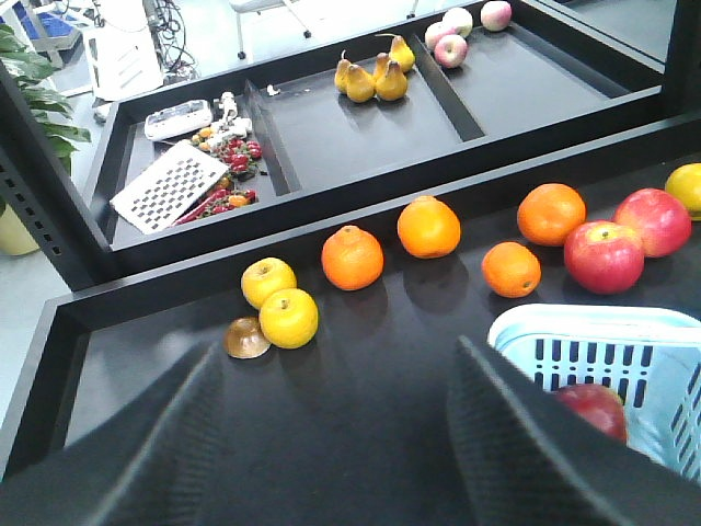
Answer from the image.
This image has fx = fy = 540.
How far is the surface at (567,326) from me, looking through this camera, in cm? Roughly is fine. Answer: 53 cm.
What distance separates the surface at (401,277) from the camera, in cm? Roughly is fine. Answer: 83 cm.
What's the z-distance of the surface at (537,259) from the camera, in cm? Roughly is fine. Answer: 73 cm.
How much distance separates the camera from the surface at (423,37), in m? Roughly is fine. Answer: 1.48 m.
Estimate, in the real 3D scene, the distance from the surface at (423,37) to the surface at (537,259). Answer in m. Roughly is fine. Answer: 0.94 m.
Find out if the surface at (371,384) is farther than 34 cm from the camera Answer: Yes.
